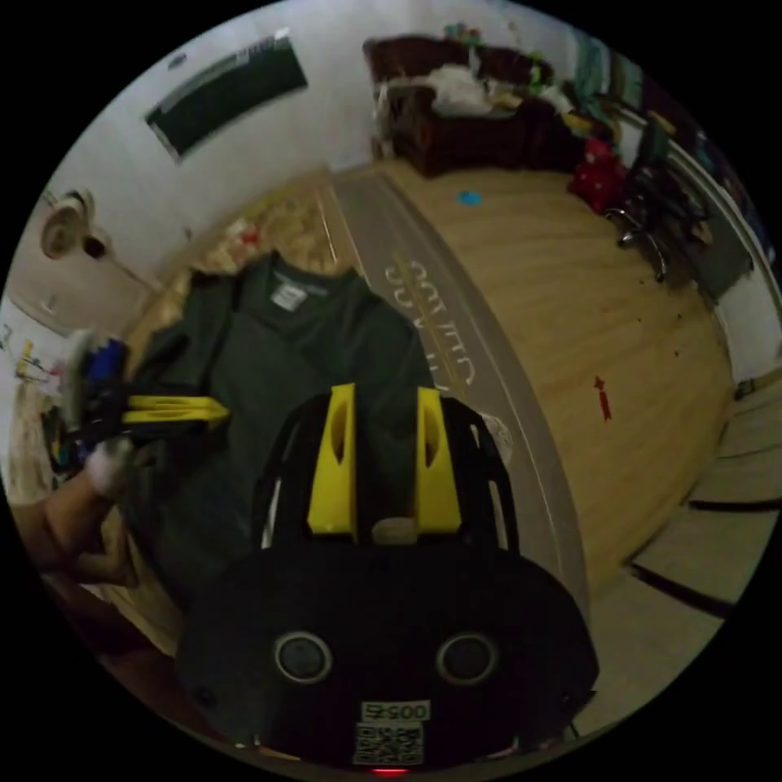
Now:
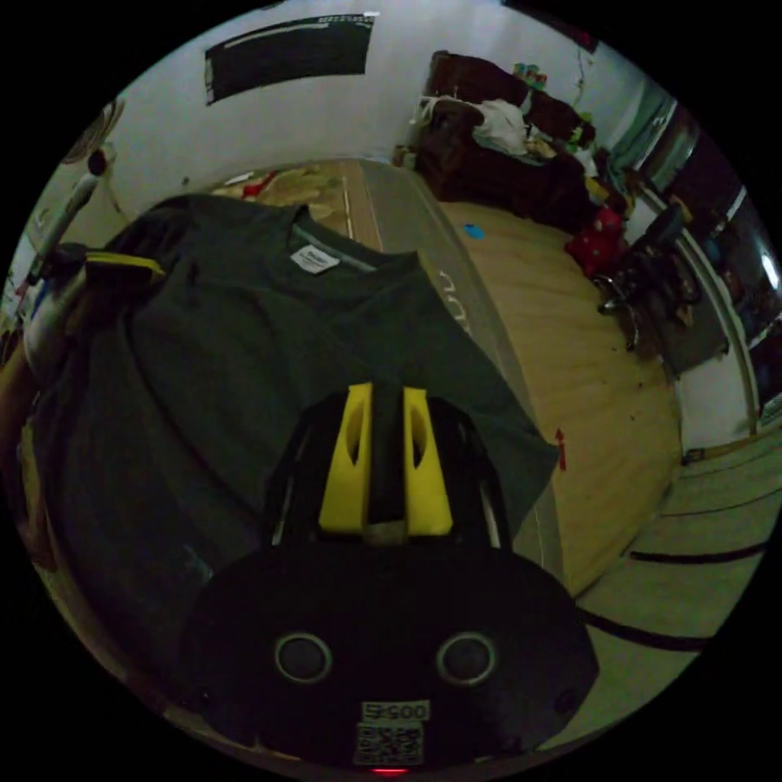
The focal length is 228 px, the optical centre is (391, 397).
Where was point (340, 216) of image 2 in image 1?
[322, 242]
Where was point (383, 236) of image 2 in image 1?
[359, 250]
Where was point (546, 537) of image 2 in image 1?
[551, 481]
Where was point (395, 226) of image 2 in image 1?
[369, 235]
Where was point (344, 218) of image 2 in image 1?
[327, 243]
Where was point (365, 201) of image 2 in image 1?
[340, 220]
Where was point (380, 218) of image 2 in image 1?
[355, 233]
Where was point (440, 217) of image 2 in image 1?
[409, 210]
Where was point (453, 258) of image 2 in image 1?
[424, 246]
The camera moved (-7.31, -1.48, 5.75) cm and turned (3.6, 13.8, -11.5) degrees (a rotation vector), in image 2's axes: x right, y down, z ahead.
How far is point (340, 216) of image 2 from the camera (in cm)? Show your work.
Match in image 1: (322, 242)
Lens distortion: too large to triangulate
Estimated depth ≈ 27.5 cm
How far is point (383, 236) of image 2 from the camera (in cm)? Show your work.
Match in image 1: (359, 250)
Lens distortion: too large to triangulate
Estimated depth ≈ 27.6 cm
